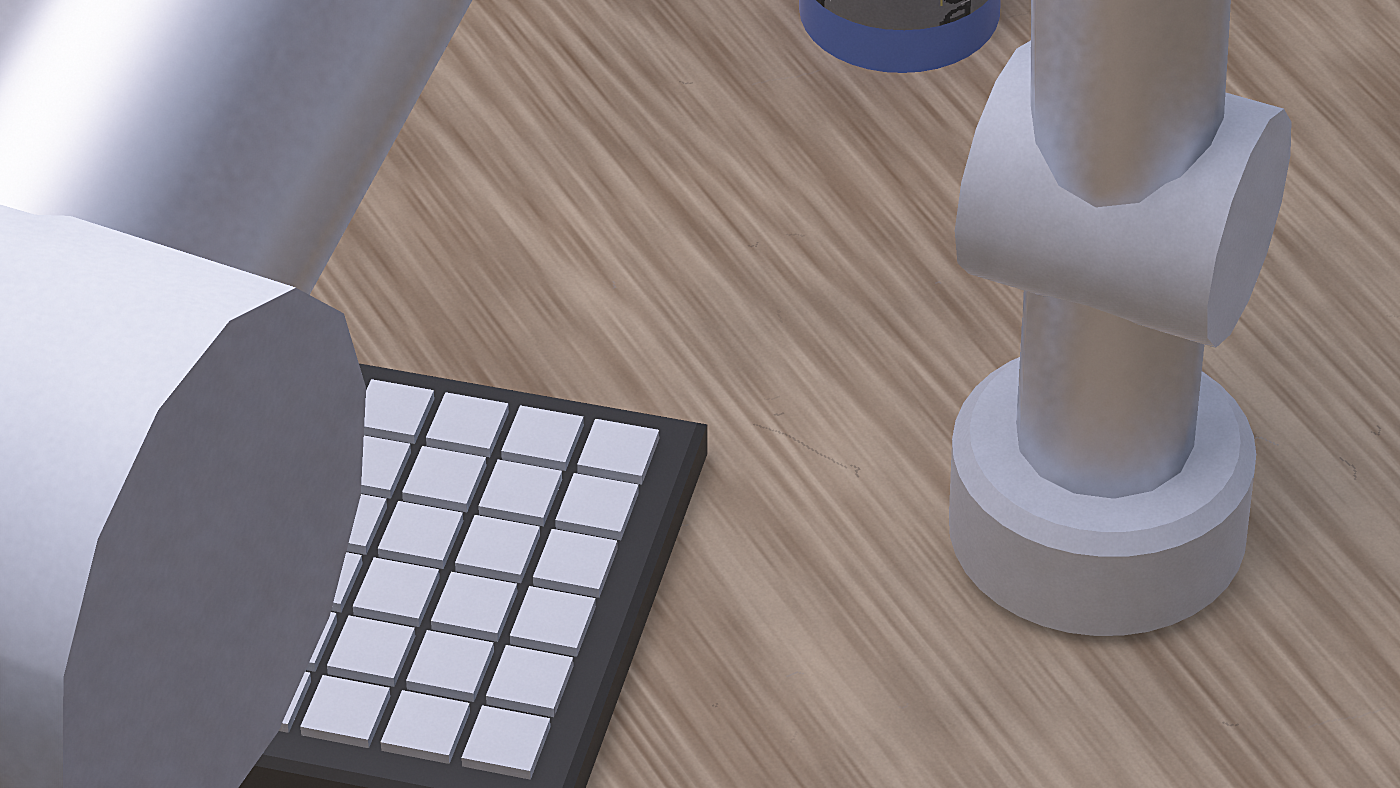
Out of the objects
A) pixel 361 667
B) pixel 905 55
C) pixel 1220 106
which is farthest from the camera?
pixel 905 55

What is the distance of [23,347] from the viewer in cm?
35.3

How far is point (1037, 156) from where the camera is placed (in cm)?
89.5

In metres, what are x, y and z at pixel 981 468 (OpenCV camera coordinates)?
(0.066, 0.017, 0.962)

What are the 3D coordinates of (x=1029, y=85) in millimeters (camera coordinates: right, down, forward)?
(72, -67, 902)

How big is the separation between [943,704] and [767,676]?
4.2 cm

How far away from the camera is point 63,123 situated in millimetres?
379

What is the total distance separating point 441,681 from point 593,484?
71 millimetres

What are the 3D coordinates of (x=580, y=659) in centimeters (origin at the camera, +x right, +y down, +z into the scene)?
(-2.7, 6.1, 94.9)

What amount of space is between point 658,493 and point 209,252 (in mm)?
609

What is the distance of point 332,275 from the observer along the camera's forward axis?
1064 mm

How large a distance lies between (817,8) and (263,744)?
746mm

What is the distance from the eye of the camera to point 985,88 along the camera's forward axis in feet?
3.653

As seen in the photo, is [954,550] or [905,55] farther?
[905,55]

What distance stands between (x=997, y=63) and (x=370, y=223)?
0.178 meters

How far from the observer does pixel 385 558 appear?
3.191ft

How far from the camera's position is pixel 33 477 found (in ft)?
1.138

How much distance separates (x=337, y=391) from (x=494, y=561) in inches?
23.13

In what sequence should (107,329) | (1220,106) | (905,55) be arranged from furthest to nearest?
(905,55) → (1220,106) → (107,329)

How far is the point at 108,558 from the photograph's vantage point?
0.347m

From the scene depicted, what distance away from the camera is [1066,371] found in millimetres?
932

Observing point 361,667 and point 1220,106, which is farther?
point 361,667

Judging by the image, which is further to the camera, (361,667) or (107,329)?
(361,667)
